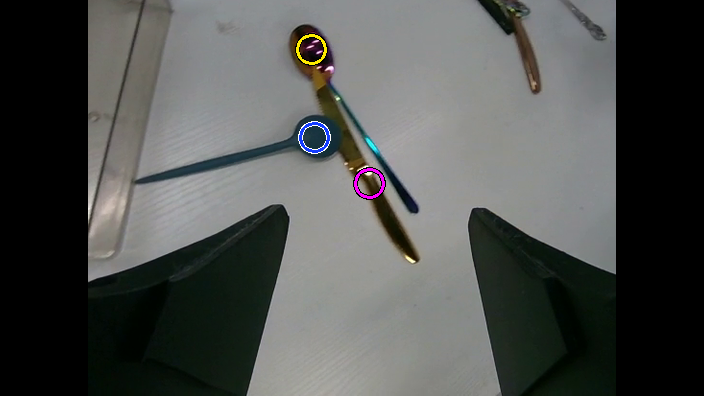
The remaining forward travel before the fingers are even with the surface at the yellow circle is 221 millimetres.
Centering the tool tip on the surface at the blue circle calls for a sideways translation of 65 millimetres to the left.
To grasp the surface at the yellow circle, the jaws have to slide left.
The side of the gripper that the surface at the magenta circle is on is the left.
